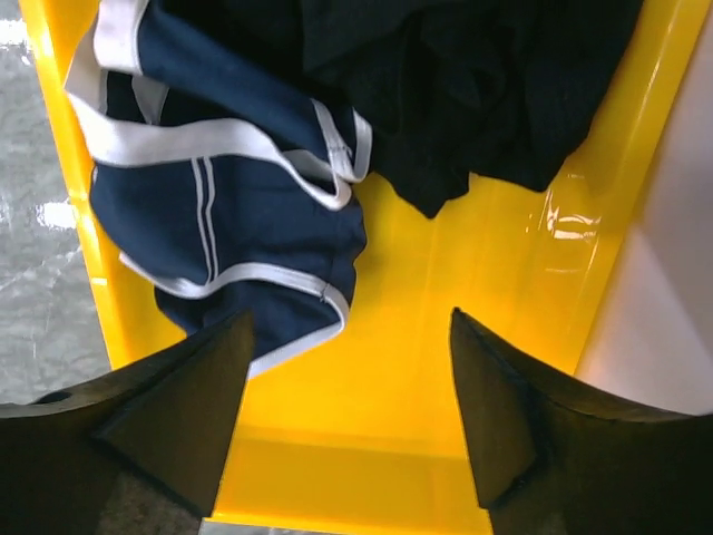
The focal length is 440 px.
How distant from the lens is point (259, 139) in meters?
0.202

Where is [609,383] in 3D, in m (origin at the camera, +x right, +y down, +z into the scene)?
(0.121, 0.058, 0.214)

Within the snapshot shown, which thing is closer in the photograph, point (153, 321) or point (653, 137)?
point (653, 137)

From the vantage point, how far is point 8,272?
28.7 centimetres

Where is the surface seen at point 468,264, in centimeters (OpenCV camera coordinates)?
(6.2, 0.0, 26.2)

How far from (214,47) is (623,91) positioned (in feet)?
0.542

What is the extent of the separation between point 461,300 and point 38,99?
0.266 metres

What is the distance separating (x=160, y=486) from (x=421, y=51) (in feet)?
0.532

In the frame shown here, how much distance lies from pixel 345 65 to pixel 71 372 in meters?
0.305

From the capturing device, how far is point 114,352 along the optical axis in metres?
0.235

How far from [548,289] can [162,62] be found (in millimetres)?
222

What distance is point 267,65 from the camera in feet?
0.618

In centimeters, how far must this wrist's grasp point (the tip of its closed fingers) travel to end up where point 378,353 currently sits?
15.6

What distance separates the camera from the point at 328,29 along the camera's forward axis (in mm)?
151

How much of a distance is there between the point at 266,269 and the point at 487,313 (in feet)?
0.456

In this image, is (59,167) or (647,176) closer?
(647,176)

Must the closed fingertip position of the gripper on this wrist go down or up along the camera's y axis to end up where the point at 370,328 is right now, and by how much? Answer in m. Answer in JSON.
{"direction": "down", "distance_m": 0.023}

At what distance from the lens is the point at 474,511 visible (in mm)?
304

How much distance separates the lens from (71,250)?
277 mm

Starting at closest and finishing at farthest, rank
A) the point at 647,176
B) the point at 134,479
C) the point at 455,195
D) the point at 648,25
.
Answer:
the point at 134,479
the point at 648,25
the point at 647,176
the point at 455,195

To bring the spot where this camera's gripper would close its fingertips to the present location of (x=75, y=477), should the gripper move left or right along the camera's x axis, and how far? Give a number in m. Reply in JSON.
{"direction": "left", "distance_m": 0.035}

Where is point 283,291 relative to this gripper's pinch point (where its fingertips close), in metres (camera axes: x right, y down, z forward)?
(-0.039, -0.004, 0.089)

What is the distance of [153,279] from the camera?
211mm

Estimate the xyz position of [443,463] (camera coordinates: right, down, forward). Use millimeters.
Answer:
(61, 152, 334)

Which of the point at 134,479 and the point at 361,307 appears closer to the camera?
the point at 134,479

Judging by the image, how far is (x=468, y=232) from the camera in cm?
25.3

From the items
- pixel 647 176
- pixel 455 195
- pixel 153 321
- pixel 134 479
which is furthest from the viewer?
pixel 153 321
